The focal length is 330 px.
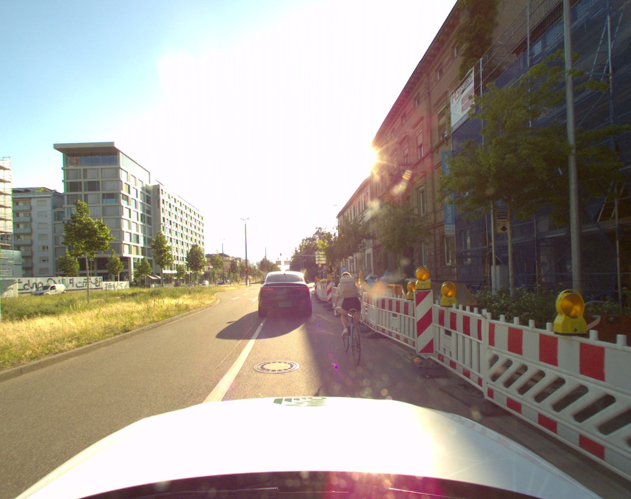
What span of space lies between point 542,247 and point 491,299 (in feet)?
11.7

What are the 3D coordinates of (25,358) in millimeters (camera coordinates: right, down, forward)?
(-5072, 1878, 5268)

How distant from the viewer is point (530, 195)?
889 centimetres

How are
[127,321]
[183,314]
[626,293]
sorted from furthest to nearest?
[183,314] > [127,321] > [626,293]

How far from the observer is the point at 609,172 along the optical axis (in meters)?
8.16

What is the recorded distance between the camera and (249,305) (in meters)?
17.0

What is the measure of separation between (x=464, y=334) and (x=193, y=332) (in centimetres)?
696

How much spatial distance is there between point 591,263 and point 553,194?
3843 millimetres

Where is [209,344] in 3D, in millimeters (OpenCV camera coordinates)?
(-2391, 2109, 7050)

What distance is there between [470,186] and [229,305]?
12.9 metres

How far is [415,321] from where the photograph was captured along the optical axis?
18.0 ft

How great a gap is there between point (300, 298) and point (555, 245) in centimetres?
824

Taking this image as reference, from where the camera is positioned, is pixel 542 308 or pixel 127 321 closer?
pixel 542 308

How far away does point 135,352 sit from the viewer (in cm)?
632

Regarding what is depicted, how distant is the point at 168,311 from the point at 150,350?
21.7ft

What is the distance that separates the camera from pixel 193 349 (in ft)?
21.9

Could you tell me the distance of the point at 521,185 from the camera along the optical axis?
28.9 ft

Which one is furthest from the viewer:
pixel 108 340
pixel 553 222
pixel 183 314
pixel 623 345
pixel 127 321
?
pixel 183 314

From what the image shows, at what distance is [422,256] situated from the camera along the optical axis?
24.2 meters

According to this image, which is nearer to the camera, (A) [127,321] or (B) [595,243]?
(A) [127,321]

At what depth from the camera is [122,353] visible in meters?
6.30

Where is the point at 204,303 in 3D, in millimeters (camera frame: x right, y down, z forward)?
(-5724, 2762, 16231)

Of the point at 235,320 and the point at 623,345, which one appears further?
the point at 235,320
